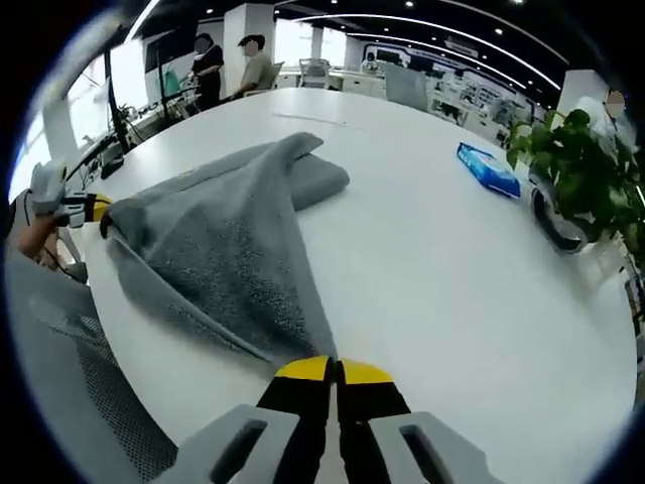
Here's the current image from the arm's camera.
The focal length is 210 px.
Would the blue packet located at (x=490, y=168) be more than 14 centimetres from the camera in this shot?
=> Yes
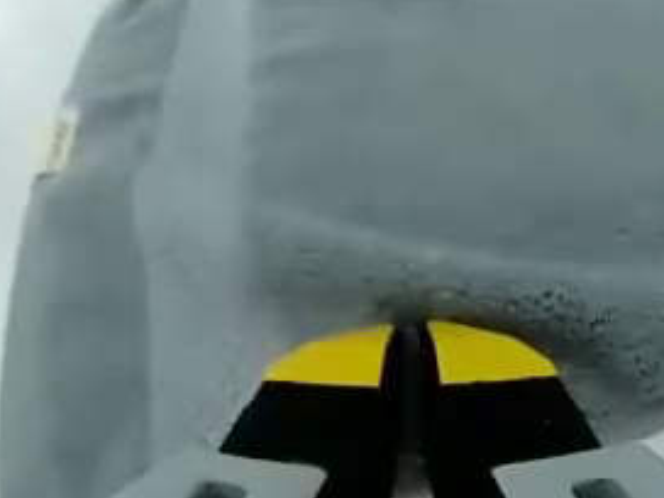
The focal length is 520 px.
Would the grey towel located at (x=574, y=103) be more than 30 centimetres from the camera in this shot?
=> No
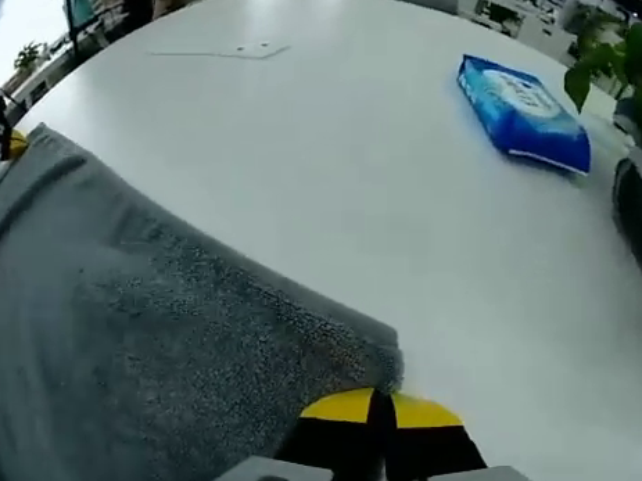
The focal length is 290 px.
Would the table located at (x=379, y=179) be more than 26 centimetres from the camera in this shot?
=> No
